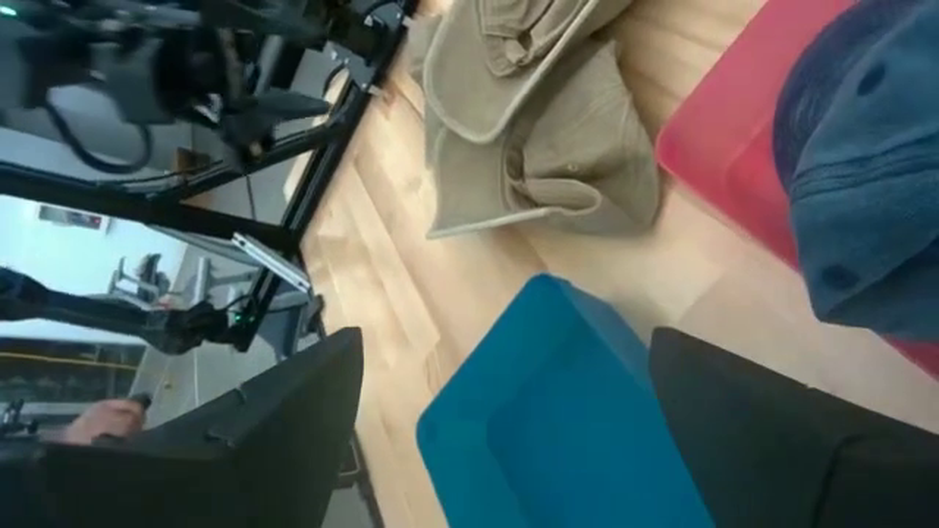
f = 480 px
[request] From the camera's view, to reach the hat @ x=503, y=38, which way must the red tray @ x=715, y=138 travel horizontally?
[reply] Left.
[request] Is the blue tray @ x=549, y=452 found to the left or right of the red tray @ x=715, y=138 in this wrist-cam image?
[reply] Left.
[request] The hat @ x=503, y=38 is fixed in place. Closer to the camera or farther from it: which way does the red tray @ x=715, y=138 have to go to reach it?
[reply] Farther.
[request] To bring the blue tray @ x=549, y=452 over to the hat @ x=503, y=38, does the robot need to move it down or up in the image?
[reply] Up.
